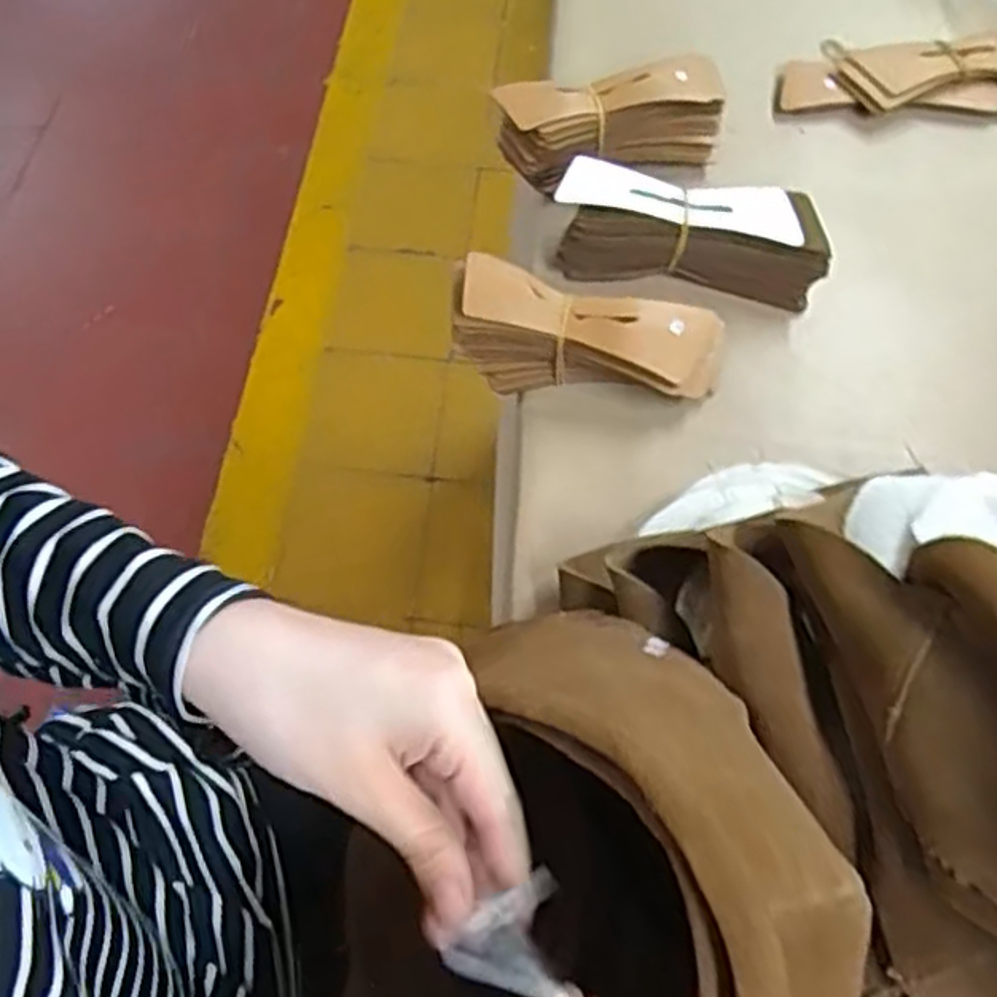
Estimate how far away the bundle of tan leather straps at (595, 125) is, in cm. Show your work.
Edges: (498, 144), (723, 108)
Real size ≈ 13.5 cm
Size in pixels = √((723 - 498)² + (144 - 108)²) = 228 px
Focal length ≈ 920 px
Distance from the camera = focal length · real size / size in pixels = 920 · 13.5 / 228 = 54.5 cm
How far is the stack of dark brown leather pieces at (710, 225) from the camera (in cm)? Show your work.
Edges: (553, 201), (829, 243)
Real size ≈ 15.3 cm
Size in pixels = √((829 - 553)² + (243 - 201)²) = 279 px
Distance from the camera = focal length · real size / size in pixels = 920 · 15.3 / 279 = 50.5 cm
